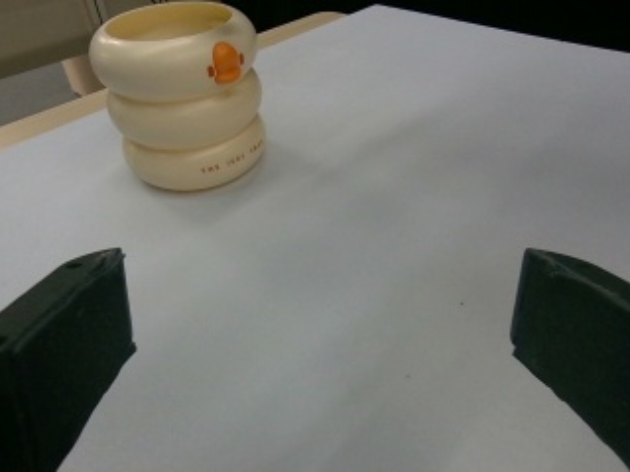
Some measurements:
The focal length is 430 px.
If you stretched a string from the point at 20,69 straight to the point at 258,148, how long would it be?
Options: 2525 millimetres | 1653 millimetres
1653 millimetres
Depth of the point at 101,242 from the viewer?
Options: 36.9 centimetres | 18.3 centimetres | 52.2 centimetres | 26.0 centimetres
26.0 centimetres
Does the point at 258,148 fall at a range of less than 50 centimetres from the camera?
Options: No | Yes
Yes
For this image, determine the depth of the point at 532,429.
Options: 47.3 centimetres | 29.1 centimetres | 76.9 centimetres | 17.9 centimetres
17.9 centimetres
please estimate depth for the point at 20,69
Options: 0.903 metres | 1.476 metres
1.476 metres
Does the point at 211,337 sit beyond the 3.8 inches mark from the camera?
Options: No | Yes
Yes
